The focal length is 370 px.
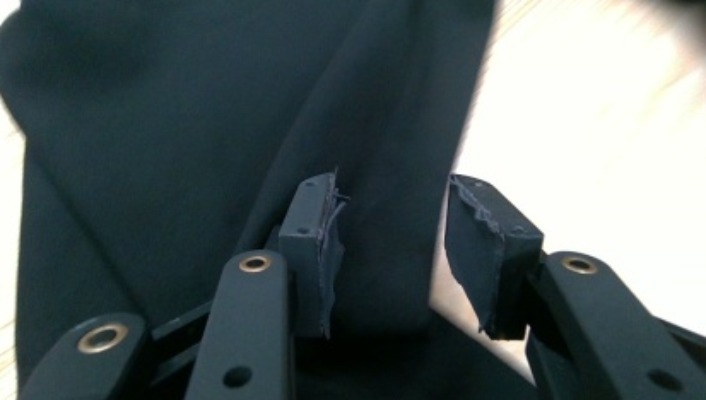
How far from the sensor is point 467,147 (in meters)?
0.138

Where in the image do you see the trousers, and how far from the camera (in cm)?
(163,123), 14.4 cm

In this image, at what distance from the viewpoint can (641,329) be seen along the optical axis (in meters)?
0.055

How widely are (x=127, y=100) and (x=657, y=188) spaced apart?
20.6cm

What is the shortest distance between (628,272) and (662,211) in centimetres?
3.0

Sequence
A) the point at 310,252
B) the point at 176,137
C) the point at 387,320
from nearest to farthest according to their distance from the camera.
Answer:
the point at 310,252, the point at 387,320, the point at 176,137

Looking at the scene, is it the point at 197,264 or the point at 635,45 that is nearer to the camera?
the point at 197,264

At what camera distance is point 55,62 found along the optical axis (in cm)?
14.9

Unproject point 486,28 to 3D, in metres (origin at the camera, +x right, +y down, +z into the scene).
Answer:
(0.062, -0.080, 0.171)

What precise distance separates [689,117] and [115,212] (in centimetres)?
22.5

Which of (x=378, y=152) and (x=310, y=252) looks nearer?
(x=310, y=252)

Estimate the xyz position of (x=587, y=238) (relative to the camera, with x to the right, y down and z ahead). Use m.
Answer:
(0.081, 0.013, 0.126)

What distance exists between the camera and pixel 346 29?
0.168 m

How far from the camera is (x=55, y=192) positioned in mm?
123

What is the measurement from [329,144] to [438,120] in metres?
0.045

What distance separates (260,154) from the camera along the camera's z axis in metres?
0.144

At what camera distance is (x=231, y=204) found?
13.3 centimetres

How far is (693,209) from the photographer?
0.133 m
